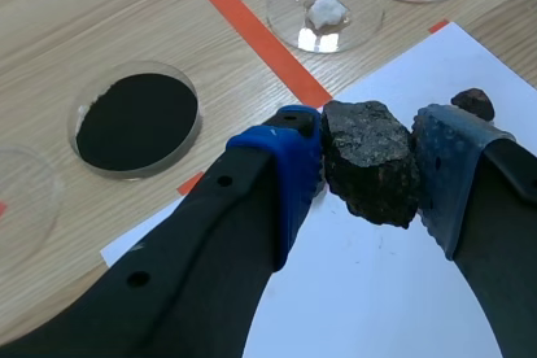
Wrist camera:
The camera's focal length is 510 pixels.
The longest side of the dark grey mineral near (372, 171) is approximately 0.033 m.
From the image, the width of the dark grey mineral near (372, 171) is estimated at 0.023 m.
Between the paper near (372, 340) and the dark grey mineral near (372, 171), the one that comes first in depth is the dark grey mineral.
